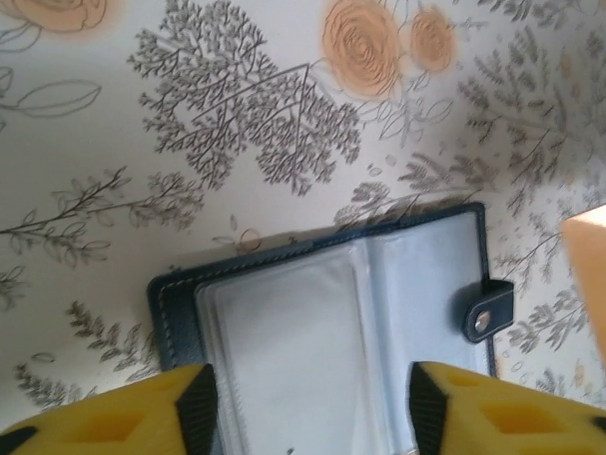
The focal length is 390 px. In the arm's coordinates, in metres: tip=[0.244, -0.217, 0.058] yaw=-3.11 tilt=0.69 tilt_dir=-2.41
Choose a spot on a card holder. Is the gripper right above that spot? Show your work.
Card holder: at (311, 329)
Where the gripper would land: (240, 337)
Error right in the picture ≈ 0.029 m
Error up in the picture ≈ -0.002 m
Picture right, in the arm's axes = (cos(yaw), sin(yaw)) = (cos(-3.11), sin(-3.11)) = (-1.000, -0.032)
Picture up, in the arm's axes = (-sin(yaw), cos(yaw)) = (0.032, -1.000)
Move = error right · picture right + error up · picture up = 0.029 · (-1.000, -0.032) + (-0.002) · (0.032, -1.000) = (-0.029, 0.001) m
Goal = tip + move = (0.244, -0.217) + (-0.029, 0.001) = (0.215, -0.216) m
Distance to move = √((-0.029)² + 0.001²) = 0.029 m
Lined up (within 0.02 m)? 0.029 ≥ 0.02, so no
